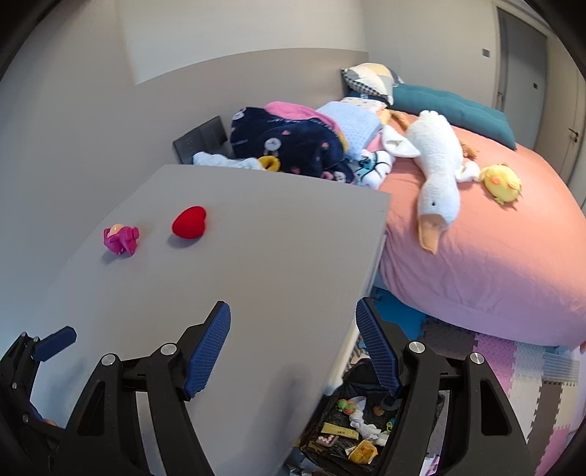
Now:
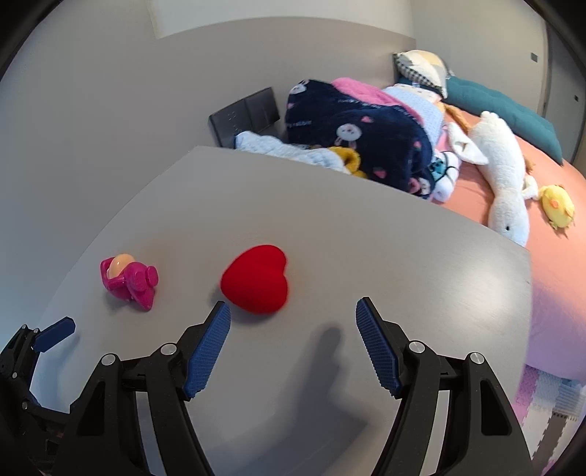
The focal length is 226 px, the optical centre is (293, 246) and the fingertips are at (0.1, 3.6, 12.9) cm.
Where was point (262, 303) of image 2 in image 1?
[190, 232]
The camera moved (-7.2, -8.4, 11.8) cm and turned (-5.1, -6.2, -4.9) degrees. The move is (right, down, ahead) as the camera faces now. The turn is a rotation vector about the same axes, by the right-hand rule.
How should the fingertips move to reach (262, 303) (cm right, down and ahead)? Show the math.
Match in image 1: (190, 232)
Lens distortion: small
With the camera's turn undone = (190, 232) rotated by (5.1, 6.2, 4.9) degrees = (220, 205)
Parallax in y = 205 - 303 = -98 px
Pixels from centre = 205 - 246 = -41 px
Depth = (focal length * move down - pixels from centre * move ahead) / parallax = (226 * (-8.4) - (-41) * 11.8) / (-98) = (-1898.4 - (-483.8)) / (-98) = -1414.6 / (-98) = 14.4 cm
Right of the camera: about -2.1 cm
Down from the camera: about 3.8 cm
From the fingertips = (right, down, depth) - fingertips = (-2.1, 3.8, 14.4) - (0.1, 3.6, 12.9) = (-2.2, 0.2, 1.5) cm
Between the fingers? maybe
